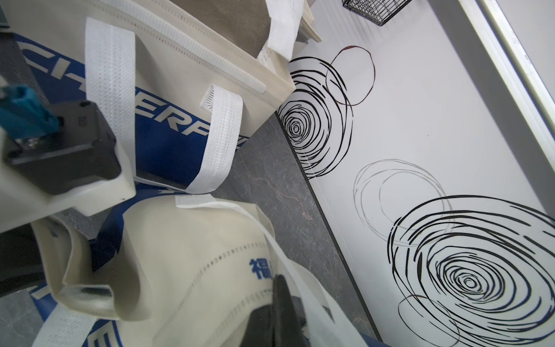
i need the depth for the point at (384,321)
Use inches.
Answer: 23 inches
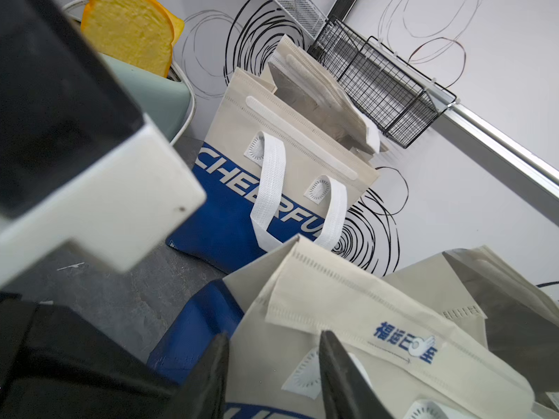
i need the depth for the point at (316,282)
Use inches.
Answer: 4 inches
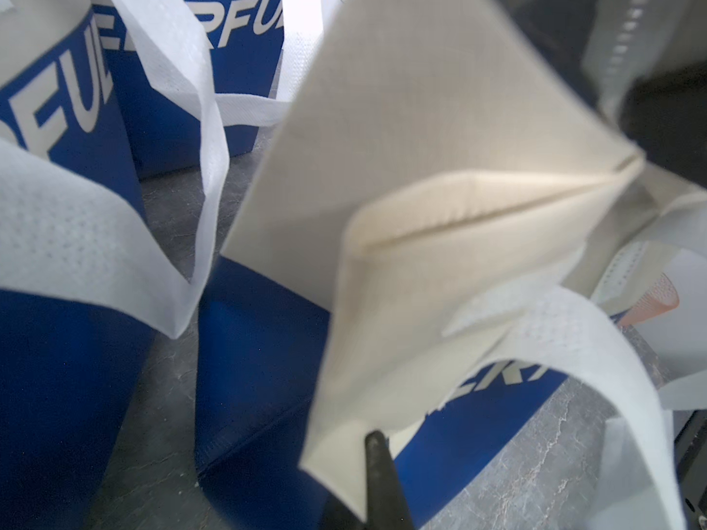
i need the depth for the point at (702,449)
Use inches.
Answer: 15 inches
